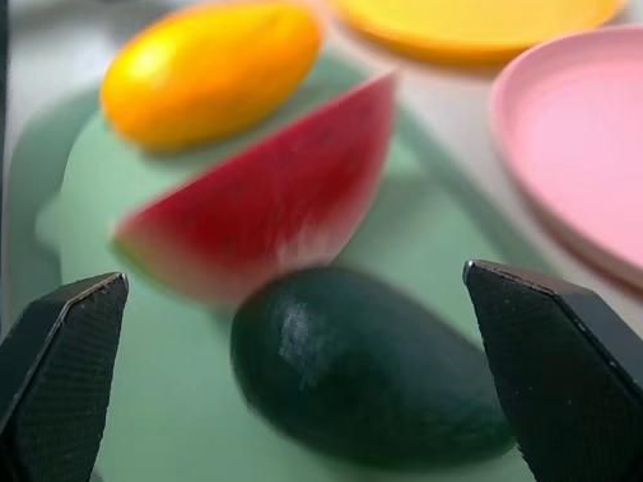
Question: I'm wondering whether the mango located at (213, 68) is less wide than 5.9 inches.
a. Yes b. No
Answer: a

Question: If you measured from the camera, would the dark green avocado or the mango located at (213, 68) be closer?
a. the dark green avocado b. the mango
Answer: a

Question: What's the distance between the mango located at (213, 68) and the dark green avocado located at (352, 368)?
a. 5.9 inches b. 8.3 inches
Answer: a

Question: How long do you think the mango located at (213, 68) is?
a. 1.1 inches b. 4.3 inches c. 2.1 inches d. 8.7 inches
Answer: b

